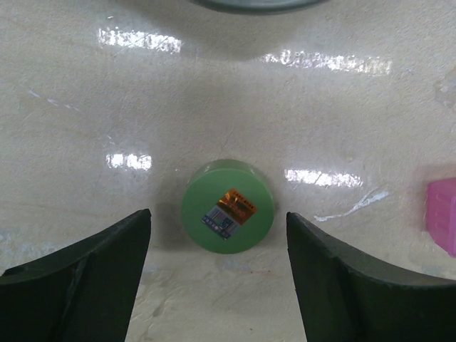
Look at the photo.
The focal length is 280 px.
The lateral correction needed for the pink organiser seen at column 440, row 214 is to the right.
